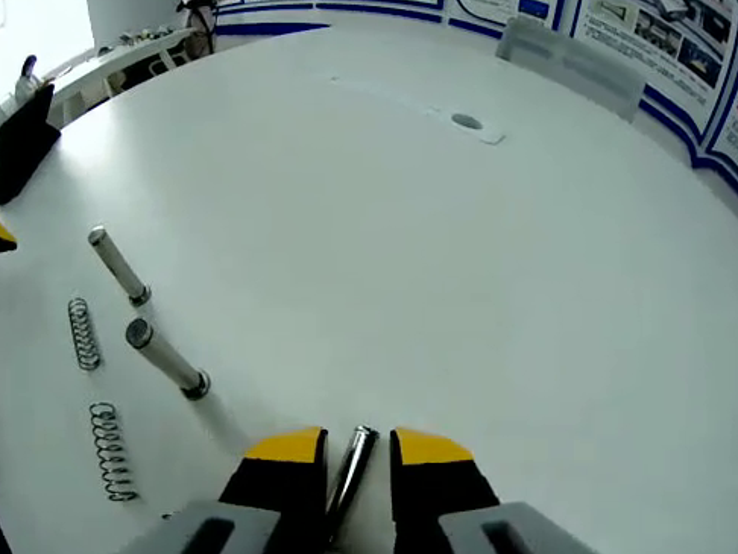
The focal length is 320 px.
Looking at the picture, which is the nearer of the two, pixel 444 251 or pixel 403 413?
pixel 403 413

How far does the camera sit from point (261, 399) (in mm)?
142

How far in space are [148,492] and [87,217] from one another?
256mm

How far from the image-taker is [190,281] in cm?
18.1

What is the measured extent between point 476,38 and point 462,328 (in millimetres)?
2114

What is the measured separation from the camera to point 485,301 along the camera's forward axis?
18.7 cm

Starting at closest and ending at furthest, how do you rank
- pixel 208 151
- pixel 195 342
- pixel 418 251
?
1. pixel 195 342
2. pixel 418 251
3. pixel 208 151

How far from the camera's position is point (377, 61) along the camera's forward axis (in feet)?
1.65

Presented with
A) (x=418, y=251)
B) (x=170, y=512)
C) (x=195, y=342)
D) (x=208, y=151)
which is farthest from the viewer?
(x=208, y=151)

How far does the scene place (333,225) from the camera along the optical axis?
218 mm

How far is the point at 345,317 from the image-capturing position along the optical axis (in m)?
0.17

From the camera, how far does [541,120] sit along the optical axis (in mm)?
397

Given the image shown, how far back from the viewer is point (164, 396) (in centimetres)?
13.5

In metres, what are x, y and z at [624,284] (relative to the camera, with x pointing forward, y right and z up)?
(0.204, 0.213, -0.006)

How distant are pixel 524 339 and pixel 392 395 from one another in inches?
3.39

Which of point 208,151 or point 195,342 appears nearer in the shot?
point 195,342

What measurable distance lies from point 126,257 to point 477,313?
247mm

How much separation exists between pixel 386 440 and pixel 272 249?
0.442 feet

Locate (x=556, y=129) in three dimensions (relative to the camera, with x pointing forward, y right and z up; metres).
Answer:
(0.383, 0.281, 0.219)

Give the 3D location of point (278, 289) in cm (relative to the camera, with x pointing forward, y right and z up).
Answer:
(18.2, -5.3, -0.7)

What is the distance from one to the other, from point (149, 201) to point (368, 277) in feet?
0.68

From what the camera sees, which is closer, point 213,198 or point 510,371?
point 510,371

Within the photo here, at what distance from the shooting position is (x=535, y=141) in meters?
0.34
